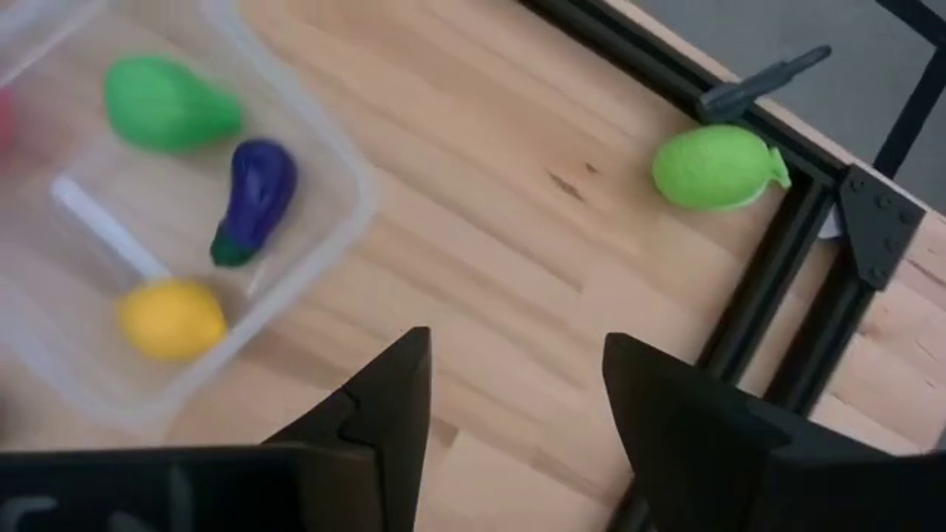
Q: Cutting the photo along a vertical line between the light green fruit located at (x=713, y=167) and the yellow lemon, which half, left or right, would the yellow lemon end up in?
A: left
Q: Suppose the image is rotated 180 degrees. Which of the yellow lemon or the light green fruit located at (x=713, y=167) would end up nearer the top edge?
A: the yellow lemon
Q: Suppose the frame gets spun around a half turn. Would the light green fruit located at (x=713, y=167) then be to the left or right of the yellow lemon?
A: left
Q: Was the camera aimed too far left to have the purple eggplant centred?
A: no
